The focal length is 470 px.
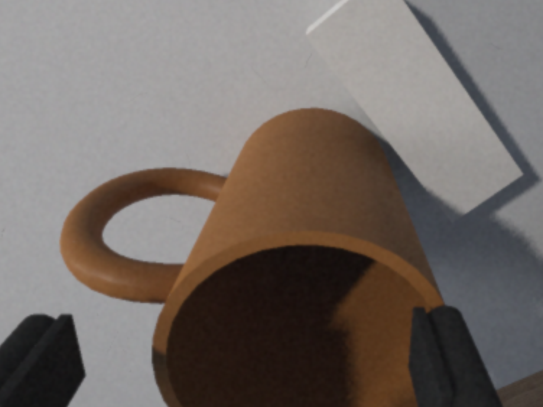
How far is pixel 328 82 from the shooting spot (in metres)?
0.180

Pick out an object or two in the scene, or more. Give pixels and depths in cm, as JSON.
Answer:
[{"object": "mug", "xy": [277, 315], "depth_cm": 16.6}, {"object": "block", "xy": [413, 95], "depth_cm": 14.5}]

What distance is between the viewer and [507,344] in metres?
0.224

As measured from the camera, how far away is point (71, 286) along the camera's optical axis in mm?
232

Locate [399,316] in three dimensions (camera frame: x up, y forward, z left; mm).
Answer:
(-33, 138, -39)

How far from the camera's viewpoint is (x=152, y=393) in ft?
0.837

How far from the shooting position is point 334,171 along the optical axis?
0.122 meters

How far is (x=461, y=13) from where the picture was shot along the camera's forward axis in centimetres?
16.3

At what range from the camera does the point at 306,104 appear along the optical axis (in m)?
0.184

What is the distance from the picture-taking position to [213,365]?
0.131 m
